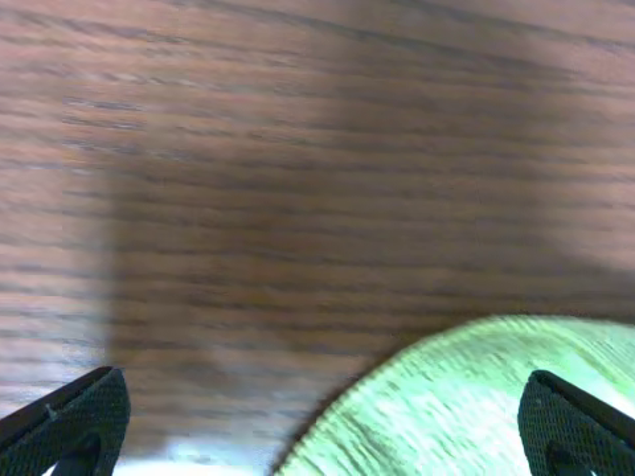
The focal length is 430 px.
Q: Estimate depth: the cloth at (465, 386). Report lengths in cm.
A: approx. 11.7 cm
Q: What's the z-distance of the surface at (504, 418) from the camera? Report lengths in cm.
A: approx. 11.7 cm
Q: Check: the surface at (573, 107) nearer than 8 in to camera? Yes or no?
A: yes
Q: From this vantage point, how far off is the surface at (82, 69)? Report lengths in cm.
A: approx. 10.5 cm
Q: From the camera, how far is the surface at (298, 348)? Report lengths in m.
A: approx. 0.113 m
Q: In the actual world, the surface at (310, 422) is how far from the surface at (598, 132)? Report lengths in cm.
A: approx. 11.6 cm
